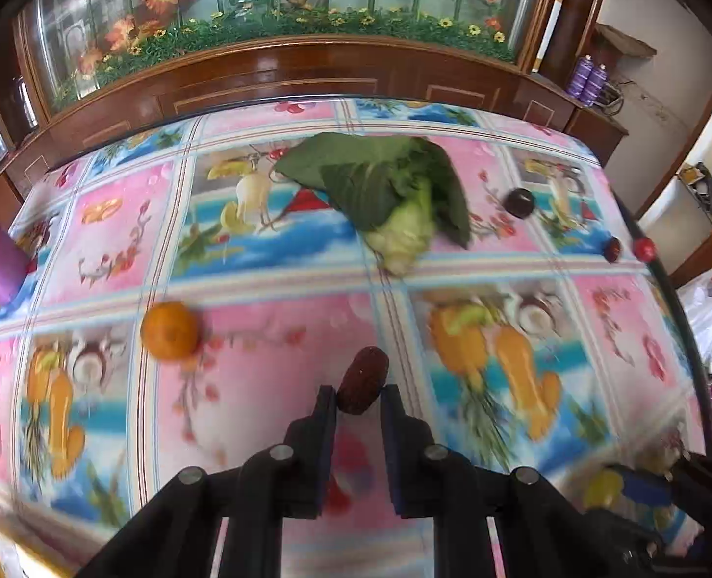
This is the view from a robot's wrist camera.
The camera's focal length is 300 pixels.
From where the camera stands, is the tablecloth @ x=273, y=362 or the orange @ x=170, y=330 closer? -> the orange
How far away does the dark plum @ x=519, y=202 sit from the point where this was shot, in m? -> 0.213m
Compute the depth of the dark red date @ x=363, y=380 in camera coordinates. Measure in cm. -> 11.3cm
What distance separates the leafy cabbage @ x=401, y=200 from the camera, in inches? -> 6.1in
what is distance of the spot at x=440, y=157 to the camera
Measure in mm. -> 147mm
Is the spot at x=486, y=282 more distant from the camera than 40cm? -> no
